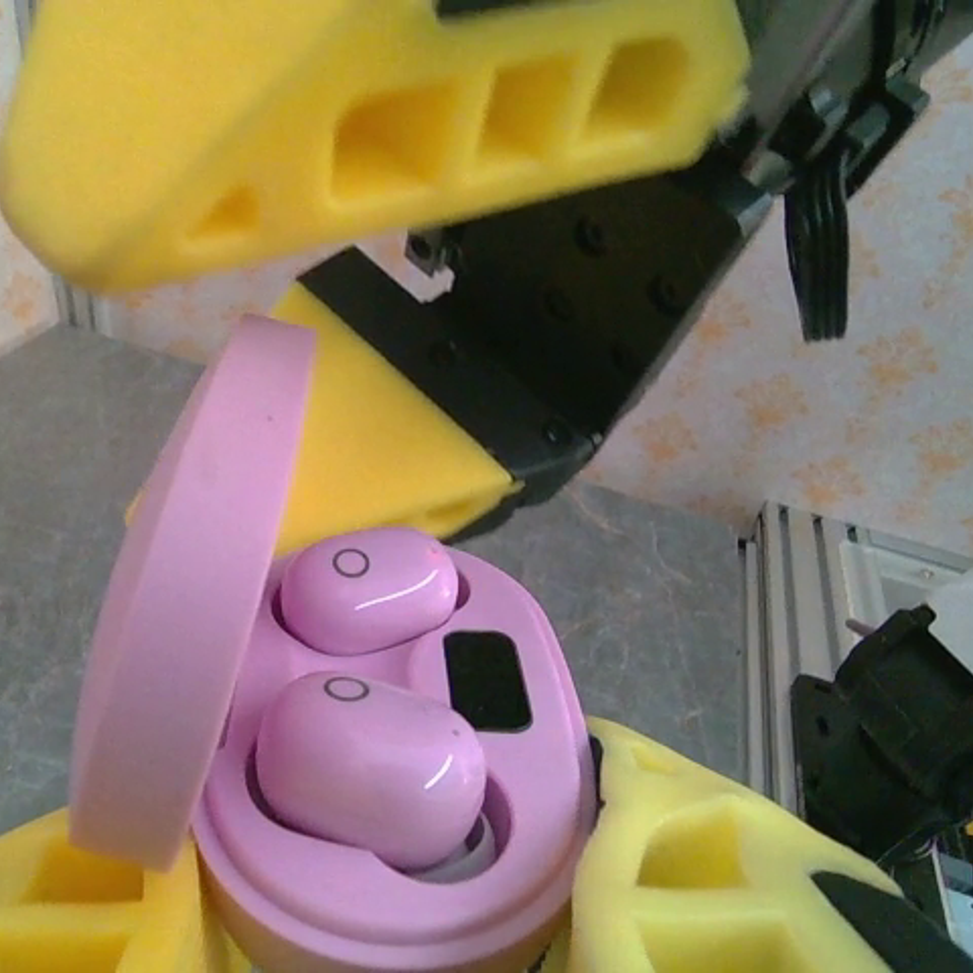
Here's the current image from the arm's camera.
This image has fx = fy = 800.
### I'm about to grab the pink earbud at (369,765). How wide is it? No need to be exact.
14 millimetres

### So how far away from us is the lid in this picture?
1: 36 millimetres
2: 51 millimetres
2: 51 millimetres

### What's the end-to-end length of the pink earbud at (369,765)?
1: 21 millimetres
2: 10 millimetres
1: 21 millimetres

### Can you estimate how far the round pink case at (193,649) is from the pink earbud at (369,765)?
1: 25 millimetres
2: 6 millimetres
3: 12 millimetres
4: 3 millimetres
1: 25 millimetres

### Please report the distance between the lens and the pink earbud at (369,765).
1: 102 millimetres
2: 68 millimetres
2: 68 millimetres

